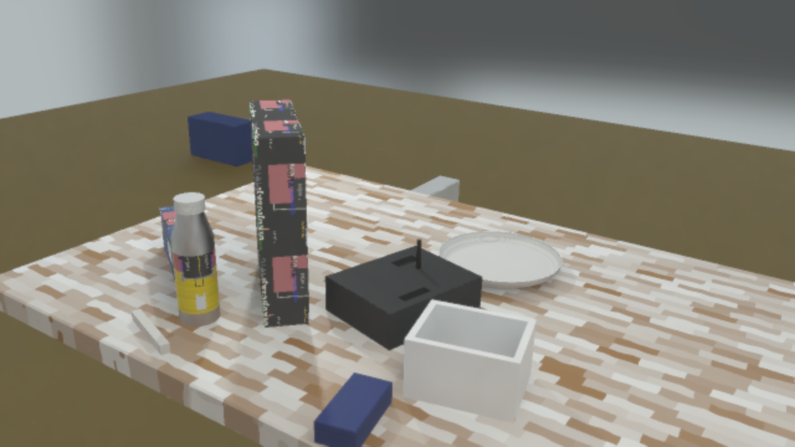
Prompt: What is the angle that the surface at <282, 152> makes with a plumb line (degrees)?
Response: 0°

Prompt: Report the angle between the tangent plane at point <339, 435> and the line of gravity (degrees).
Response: 1°

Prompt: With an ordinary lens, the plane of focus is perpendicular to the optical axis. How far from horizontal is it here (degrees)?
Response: 68°

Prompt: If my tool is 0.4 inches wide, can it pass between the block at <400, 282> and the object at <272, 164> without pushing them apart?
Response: yes

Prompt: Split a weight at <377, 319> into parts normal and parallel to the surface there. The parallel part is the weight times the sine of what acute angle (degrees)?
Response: 90°

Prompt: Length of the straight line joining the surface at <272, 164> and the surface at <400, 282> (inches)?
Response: 7.4 inches

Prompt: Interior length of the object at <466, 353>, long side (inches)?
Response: 3.5 inches

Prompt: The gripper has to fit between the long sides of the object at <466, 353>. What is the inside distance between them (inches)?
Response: 2.6 inches

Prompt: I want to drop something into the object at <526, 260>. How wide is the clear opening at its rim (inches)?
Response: 5.9 inches

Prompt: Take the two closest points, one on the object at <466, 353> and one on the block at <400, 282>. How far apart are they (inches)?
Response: 1.1 inches

